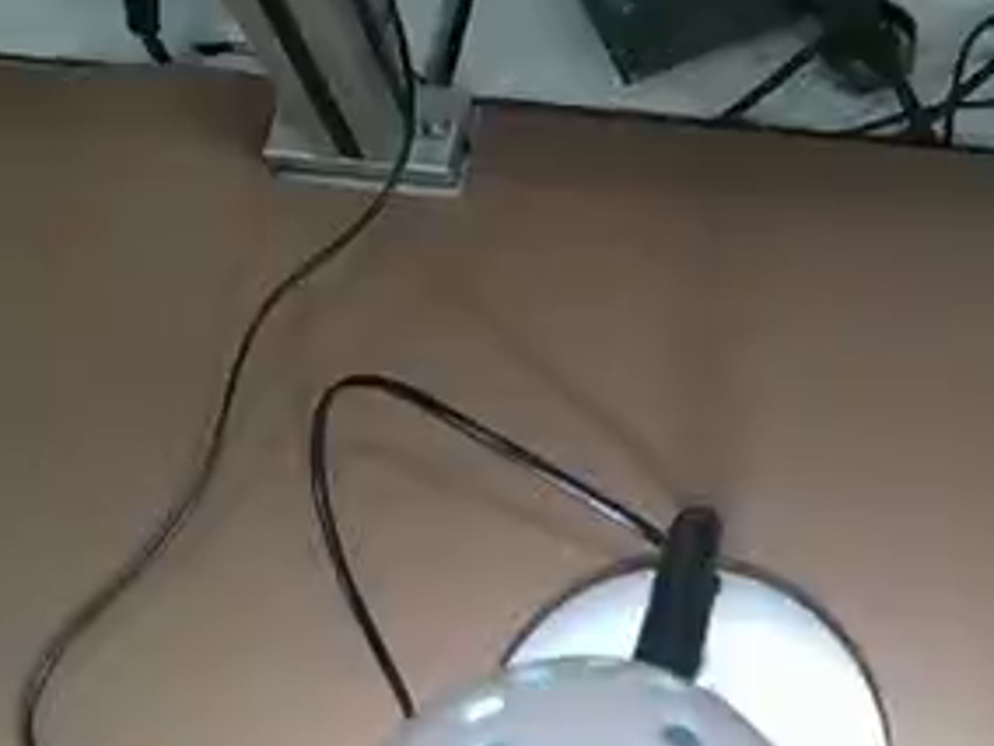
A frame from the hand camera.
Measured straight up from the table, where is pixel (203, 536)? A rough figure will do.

~0 centimetres

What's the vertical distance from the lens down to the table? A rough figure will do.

~47 centimetres

